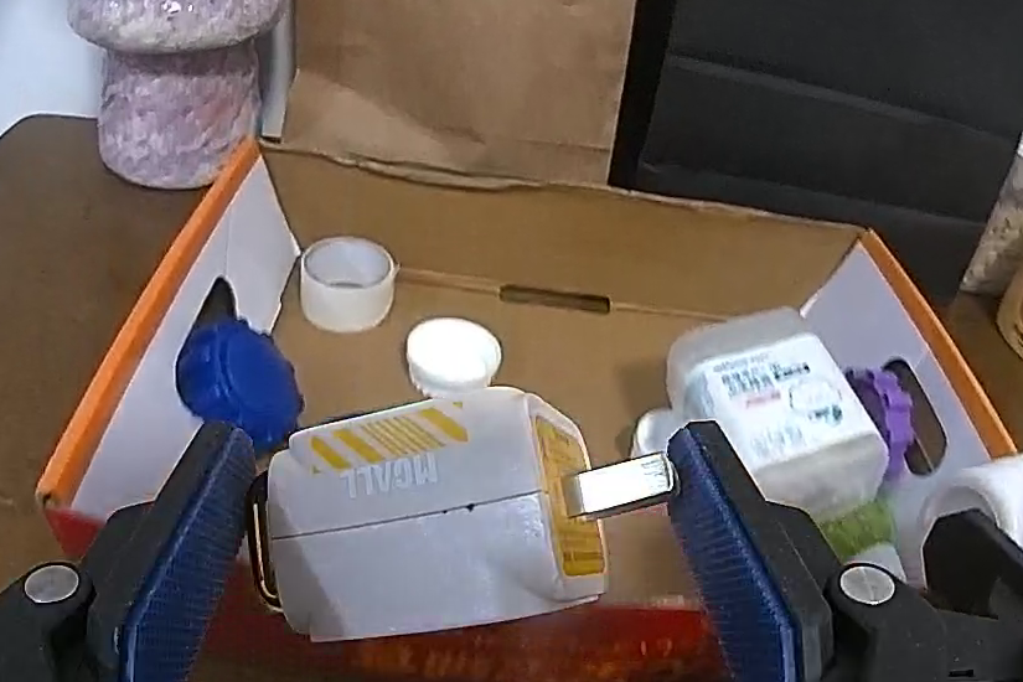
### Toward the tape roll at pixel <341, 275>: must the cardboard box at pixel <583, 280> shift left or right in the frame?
left

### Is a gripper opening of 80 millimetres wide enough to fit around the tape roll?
yes

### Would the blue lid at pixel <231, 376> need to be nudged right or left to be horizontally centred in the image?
right

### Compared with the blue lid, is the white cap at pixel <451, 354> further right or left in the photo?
right

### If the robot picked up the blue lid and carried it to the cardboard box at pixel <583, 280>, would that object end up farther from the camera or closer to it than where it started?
farther

